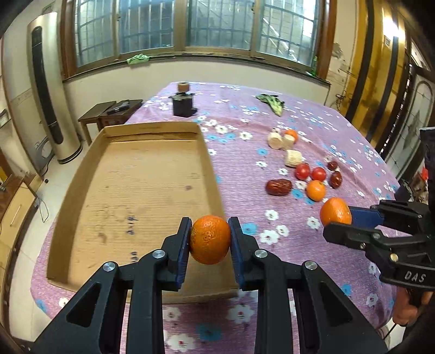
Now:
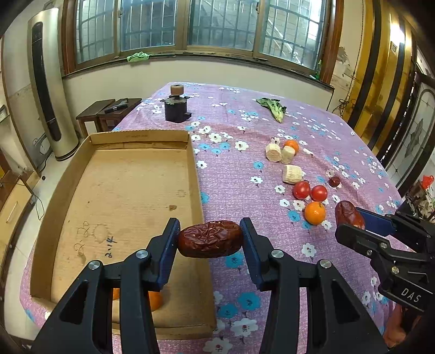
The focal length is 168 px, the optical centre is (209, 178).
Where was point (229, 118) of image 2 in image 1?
[232, 113]
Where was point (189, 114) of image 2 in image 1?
[195, 110]
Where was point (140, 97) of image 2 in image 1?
[141, 98]
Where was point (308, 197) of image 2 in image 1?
[309, 178]
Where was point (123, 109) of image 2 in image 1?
[125, 110]
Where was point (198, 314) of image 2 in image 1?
[219, 281]
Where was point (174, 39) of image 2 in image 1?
[172, 40]
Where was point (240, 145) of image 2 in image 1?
[244, 135]
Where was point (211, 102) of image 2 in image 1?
[213, 99]
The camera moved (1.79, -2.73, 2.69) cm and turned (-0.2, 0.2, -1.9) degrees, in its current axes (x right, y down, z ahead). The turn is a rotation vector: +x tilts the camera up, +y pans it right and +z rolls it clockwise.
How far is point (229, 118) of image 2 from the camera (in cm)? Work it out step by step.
Match in image 1: (232, 113)
Lens distortion: too large to triangulate
Estimated depth: about 43.1 cm
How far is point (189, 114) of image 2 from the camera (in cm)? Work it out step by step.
Match in image 1: (195, 110)
Lens distortion: small
Without the rotation = (195, 110) rotated by (0.2, -0.2, 1.9) degrees = (197, 109)
Disparity in x = 197 - 189 = 8 px, too small to triangulate
Estimated depth: about 39.5 cm
